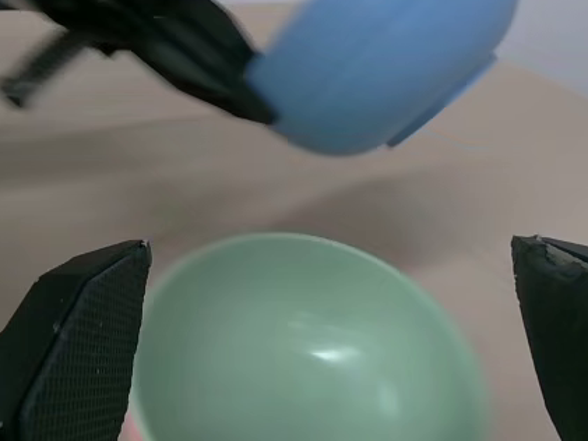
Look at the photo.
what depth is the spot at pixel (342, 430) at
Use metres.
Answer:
0.250 m
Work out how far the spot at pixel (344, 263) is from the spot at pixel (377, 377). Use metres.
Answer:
0.055 m
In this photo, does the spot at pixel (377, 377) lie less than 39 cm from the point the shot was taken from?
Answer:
Yes
